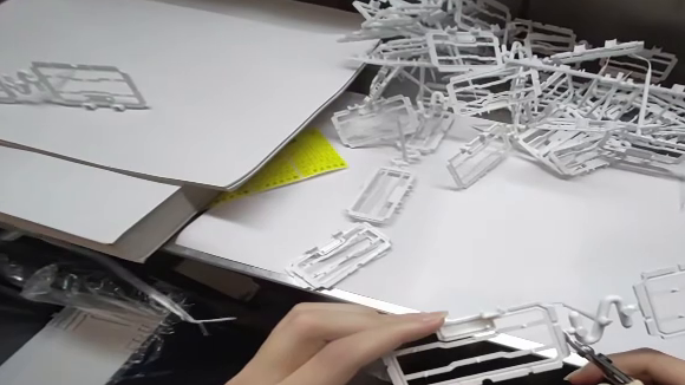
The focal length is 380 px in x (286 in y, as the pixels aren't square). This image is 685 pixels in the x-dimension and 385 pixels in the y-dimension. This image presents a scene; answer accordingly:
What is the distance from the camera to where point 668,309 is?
132 millimetres

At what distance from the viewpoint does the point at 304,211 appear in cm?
40.4

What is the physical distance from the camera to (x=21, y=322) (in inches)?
29.24

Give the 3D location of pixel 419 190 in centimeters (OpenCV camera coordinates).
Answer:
(7.6, -0.6, 39.4)

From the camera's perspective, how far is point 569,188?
35.8 cm

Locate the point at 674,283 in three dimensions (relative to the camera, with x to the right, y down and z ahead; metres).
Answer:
(0.150, 0.048, 0.134)

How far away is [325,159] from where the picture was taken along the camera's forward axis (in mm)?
459

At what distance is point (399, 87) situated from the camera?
1.807 ft

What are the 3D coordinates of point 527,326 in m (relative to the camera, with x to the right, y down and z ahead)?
(0.082, 0.078, 0.147)

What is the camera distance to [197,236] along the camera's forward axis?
1.326 ft

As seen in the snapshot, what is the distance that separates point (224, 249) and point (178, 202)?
68 mm

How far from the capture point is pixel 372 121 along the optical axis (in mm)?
467

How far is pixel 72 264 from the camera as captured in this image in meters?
0.538
